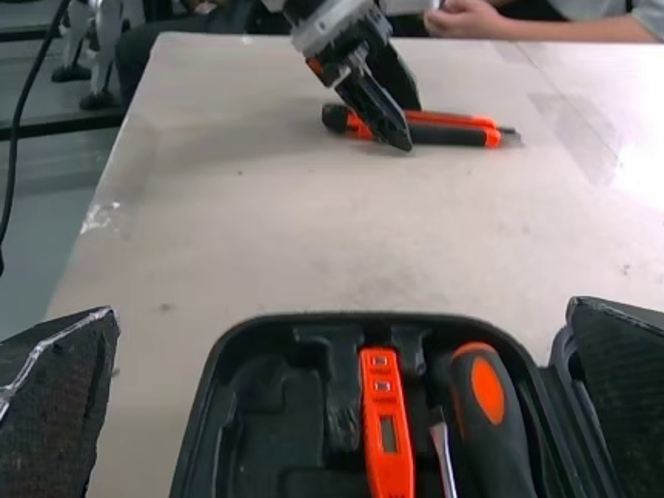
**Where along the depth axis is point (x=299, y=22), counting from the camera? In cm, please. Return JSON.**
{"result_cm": 44.2}

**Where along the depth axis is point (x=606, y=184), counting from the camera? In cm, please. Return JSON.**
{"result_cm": 41.8}

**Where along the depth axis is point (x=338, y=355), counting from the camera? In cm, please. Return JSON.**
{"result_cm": 26.2}

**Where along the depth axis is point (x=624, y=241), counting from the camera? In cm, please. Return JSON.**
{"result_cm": 36.7}

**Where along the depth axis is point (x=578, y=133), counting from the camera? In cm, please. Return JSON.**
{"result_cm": 47.6}

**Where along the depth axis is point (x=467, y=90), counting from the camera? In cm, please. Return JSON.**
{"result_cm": 53.8}

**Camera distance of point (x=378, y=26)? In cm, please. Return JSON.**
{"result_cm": 43.8}

